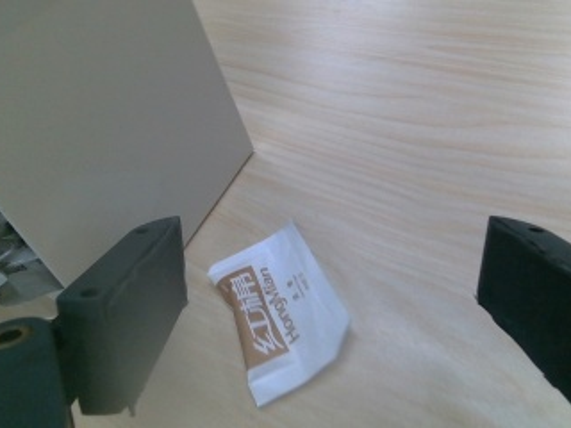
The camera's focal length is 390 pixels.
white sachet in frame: Yes
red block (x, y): Not in this picture
